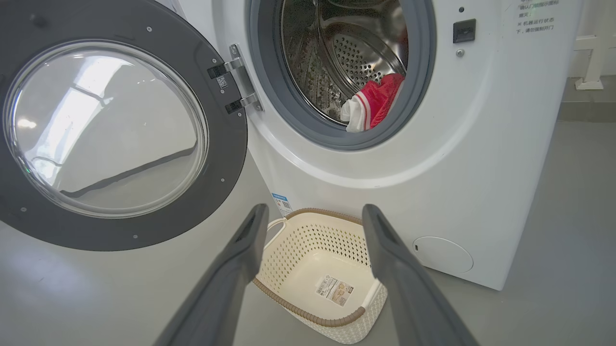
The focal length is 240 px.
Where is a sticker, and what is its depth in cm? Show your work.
Location: (334, 290)
Opposite edges: (320, 283), (348, 297)
Apparent size = sqrt((348 - 320)^2 + (297 - 283)^2) = 31 px
Real size ≈ 7.0 cm
Depth = focal length * real size / apparent size = 240 * 7.0 / 31 = 54.2 cm
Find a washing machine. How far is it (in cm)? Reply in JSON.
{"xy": [283, 61], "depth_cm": 46.8}
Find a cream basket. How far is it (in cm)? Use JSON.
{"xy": [315, 253], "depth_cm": 61.4}
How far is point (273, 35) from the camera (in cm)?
42.6
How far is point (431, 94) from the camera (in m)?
0.299
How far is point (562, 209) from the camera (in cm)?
49.5
